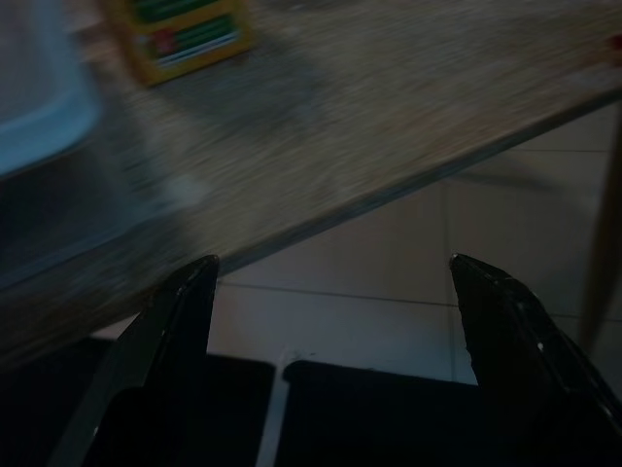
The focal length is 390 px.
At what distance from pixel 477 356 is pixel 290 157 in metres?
0.109

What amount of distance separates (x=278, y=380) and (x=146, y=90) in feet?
2.281

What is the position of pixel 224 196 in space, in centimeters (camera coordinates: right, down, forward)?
(-3.4, -1.5, 15.4)

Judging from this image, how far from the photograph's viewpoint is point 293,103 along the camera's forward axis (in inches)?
7.56

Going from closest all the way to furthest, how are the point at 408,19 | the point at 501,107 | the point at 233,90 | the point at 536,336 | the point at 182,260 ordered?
the point at 536,336 → the point at 182,260 → the point at 501,107 → the point at 233,90 → the point at 408,19

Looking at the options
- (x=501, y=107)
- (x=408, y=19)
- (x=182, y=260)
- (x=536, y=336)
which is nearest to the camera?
(x=536, y=336)

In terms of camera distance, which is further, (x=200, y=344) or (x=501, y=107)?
(x=501, y=107)

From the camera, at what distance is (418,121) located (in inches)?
6.82

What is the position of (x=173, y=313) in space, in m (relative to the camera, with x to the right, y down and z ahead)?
(-0.027, 0.015, 0.076)

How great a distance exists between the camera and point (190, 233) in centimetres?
14.2

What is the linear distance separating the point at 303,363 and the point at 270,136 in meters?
0.714

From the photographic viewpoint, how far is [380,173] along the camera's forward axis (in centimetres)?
15.5

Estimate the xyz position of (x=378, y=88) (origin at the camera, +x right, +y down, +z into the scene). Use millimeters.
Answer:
(34, -73, 193)

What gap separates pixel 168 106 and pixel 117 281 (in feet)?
0.364

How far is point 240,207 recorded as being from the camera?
0.491 ft

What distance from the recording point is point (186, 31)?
0.207 meters

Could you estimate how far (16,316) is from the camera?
122 millimetres

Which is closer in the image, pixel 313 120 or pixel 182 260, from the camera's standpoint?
pixel 182 260

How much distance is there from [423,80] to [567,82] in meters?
0.066

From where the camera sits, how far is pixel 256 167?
0.164m

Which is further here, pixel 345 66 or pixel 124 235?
pixel 345 66

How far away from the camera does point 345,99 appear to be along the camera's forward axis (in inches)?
7.46
